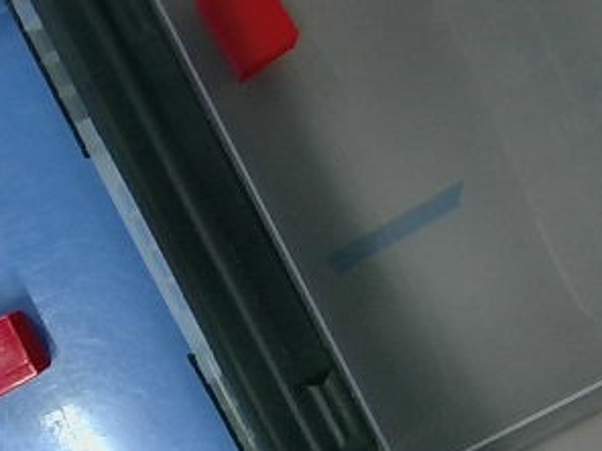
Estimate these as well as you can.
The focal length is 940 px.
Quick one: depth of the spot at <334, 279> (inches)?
17.8in.
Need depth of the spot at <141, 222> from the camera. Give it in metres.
0.283m.
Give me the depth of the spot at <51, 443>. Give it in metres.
0.439m.
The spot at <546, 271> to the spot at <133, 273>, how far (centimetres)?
19.8cm.
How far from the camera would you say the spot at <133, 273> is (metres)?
0.444m.
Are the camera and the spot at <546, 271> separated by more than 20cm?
Yes.
